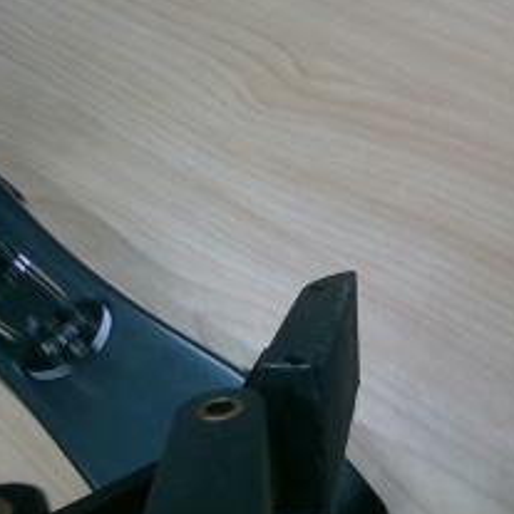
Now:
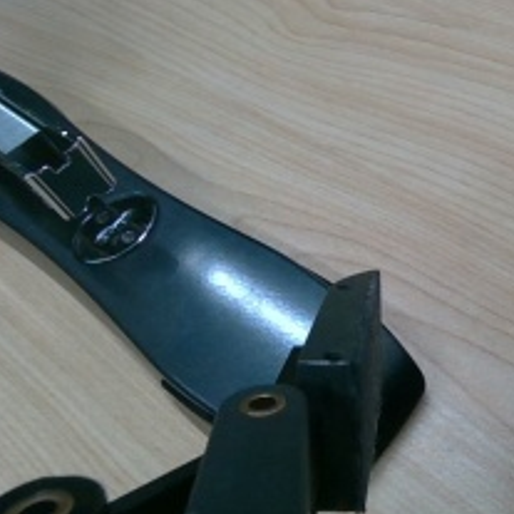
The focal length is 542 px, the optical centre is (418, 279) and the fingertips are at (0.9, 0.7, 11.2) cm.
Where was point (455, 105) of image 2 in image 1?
[427, 191]
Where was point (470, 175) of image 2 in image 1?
[440, 270]
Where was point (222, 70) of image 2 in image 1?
[187, 145]
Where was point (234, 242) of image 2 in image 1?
[193, 353]
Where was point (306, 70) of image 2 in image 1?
[275, 147]
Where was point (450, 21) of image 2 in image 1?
[423, 95]
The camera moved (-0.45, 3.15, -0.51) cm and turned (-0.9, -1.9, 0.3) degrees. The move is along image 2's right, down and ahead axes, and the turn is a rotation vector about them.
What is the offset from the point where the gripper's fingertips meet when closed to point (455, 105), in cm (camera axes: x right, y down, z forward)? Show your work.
Same point in image 1: (427, 191)
Lens distortion: small
Corrected for the turn = (427, 191) rotated by (0.9, 1.9, -0.3) degrees = (445, 182)
Disparity in y = 182 - 105 = 77 px
Pixels from centre = 182 - 279 = -97 px
Depth = (focal length · move down - pixels from centre · move ahead) / disparity = (542 · 3.15 - (-97) · (-0.51)) / 77 = (1707.3 - 49.47) / 77 = 1657.83 / 77 = 21.5 cm
Right of the camera = (x - centre x) · depth / focal length = (455 - 418) · 21.5 / 542 = 1.5 cm
Down from the camera = (y - centre y) · depth / focal length = (105 - 279) · 21.5 / 542 = -6.9 cm
Offset = (right, down, depth) - fingertips = (1.5, -6.9, 21.5) - (0.9, 0.7, 11.2) = (0.6, -7.6, 10.3) cm
Is that point where the fingertips would close? no
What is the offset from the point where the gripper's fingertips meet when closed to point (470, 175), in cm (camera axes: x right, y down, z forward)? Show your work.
Same point in image 1: (440, 270)
Lens distortion: small
Corrected for the turn = (440, 270) rotated by (0.9, 1.9, -0.3) degrees = (458, 261)
Disparity in y = 261 - 175 = 86 px
Pixels from centre = 261 - 279 = -18 px
Depth = (focal length · move down - pixels from centre · move ahead) / disparity = (542 · 3.15 - (-18) · (-0.51)) / 86 = (1707.3 - 9.18) / 86 = 1698.12 / 86 = 19.7 cm
Right of the camera = (x - centre x) · depth / focal length = (470 - 418) · 19.7 / 542 = 1.9 cm
Down from the camera = (y - centre y) · depth / focal length = (175 - 279) · 19.7 / 542 = -3.8 cm
Offset = (right, down, depth) - fingertips = (1.9, -3.8, 19.7) - (0.9, 0.7, 11.2) = (1.0, -4.5, 8.5) cm
Is that point where the fingertips would close? no
